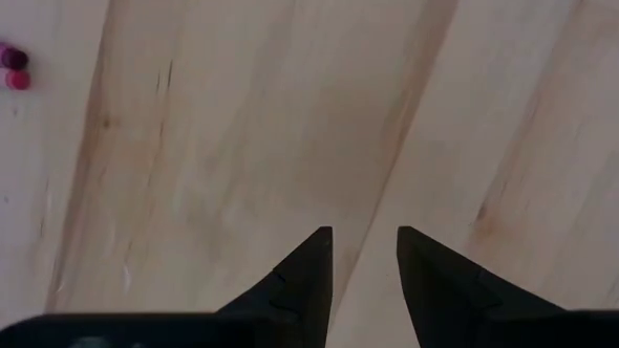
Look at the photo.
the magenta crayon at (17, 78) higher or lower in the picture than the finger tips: higher
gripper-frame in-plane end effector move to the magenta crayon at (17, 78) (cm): left 14.6 / up 4.8
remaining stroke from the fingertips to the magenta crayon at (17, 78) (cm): 5.1
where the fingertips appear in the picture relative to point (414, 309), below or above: above
